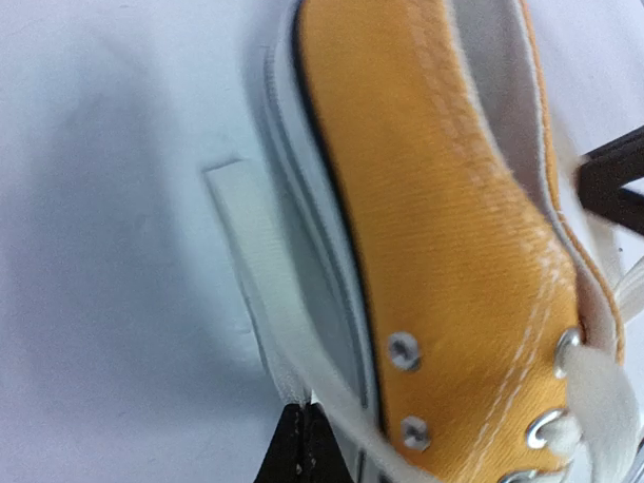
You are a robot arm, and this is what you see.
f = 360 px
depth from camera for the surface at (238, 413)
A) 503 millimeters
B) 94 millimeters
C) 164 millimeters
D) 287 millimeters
B
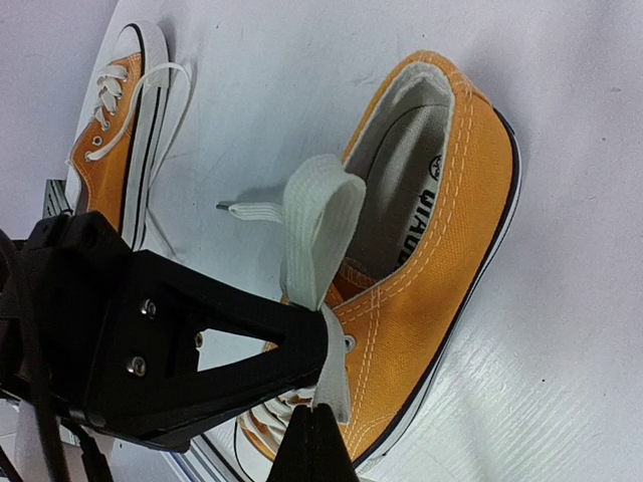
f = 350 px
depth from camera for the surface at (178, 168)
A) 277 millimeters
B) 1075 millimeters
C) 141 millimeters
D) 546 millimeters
A
